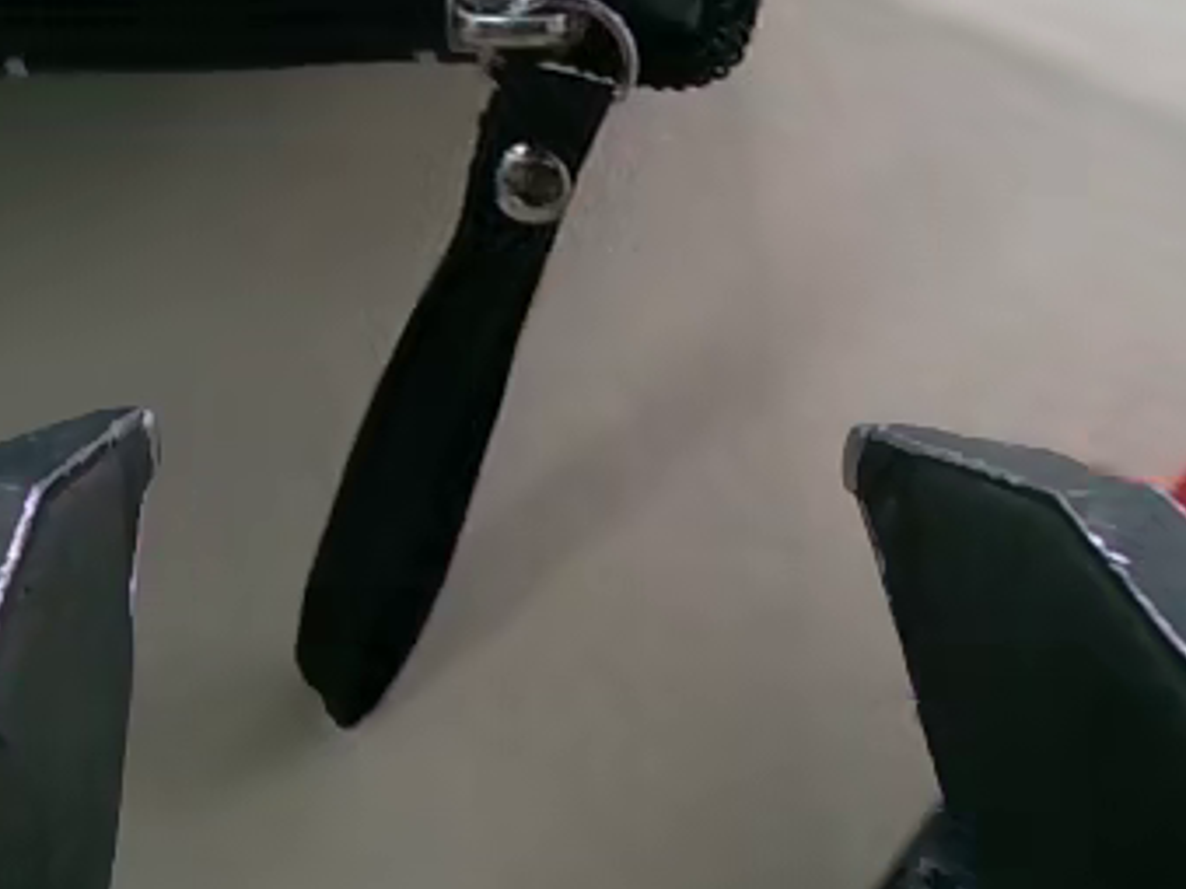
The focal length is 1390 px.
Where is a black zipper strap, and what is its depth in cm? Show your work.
Location: (453, 414)
Opposite edges: (329, 711), (553, 70)
Apparent span = √((553 - 329)² + (711 - 70)²) = 679 px
Physical span ≈ 6.4 cm
Depth = focal length × physical span / apparent span = 1390 × 6.4 / 679 = 13.1 cm
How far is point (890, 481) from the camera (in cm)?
9.8
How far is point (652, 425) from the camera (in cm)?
14.4
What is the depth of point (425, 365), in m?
0.12
